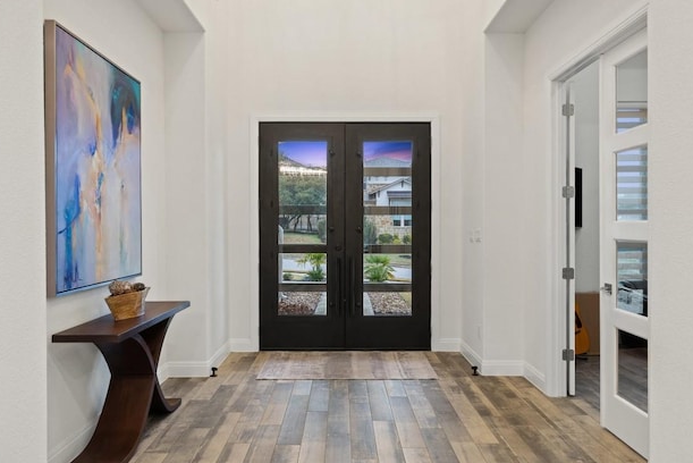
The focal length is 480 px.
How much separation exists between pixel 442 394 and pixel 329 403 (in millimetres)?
851

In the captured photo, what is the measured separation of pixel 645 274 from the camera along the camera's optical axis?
8.43 feet

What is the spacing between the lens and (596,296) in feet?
14.9

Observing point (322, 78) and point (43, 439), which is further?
point (322, 78)

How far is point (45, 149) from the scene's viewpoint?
230 cm

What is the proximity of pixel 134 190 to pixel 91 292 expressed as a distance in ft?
2.70

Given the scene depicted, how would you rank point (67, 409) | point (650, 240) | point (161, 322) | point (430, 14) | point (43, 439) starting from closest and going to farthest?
1. point (43, 439)
2. point (650, 240)
3. point (67, 409)
4. point (161, 322)
5. point (430, 14)

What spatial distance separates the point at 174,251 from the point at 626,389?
10.9 ft

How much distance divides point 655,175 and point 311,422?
7.62 feet

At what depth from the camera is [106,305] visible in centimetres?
292

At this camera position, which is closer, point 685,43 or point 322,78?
point 685,43

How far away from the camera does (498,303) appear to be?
4015 mm

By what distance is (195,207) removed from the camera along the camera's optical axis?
392cm

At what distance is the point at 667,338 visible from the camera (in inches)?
66.4

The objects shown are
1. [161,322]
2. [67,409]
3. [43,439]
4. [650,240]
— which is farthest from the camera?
[161,322]

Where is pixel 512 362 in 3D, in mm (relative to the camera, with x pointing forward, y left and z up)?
(3992, -1381, -1092)

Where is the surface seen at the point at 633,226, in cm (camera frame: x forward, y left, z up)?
(262, -157, 3)

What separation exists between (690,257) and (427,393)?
2335 millimetres

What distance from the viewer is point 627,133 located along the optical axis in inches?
105

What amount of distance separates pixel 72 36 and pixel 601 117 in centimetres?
301

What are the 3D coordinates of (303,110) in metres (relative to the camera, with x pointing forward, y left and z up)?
(4.77, 0.43, 1.20)

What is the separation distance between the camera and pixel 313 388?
3667 millimetres

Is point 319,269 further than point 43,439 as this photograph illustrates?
Yes
